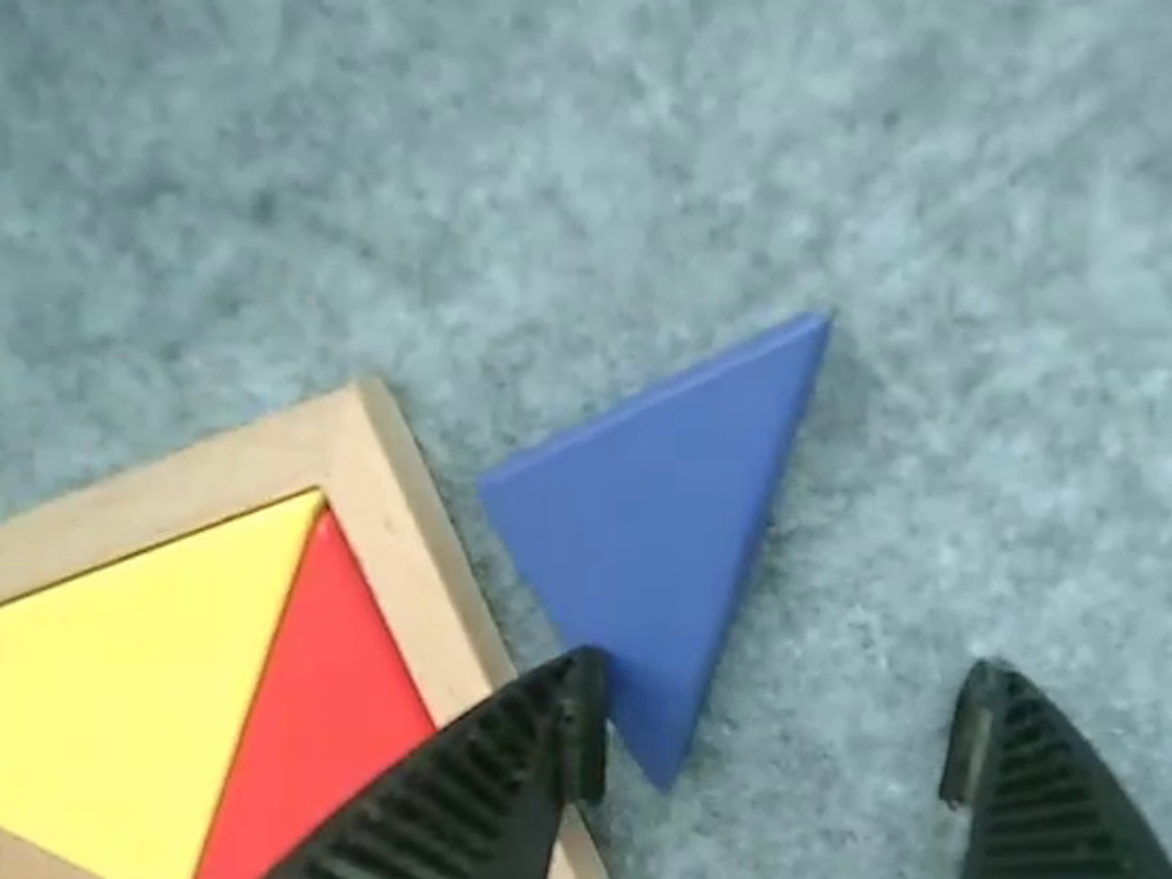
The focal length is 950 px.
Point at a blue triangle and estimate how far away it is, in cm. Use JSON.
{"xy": [629, 521], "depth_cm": 11.0}
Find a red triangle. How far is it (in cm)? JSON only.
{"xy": [336, 712], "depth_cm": 12.2}
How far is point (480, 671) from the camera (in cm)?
11.8
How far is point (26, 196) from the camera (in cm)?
11.9
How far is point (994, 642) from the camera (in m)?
0.116
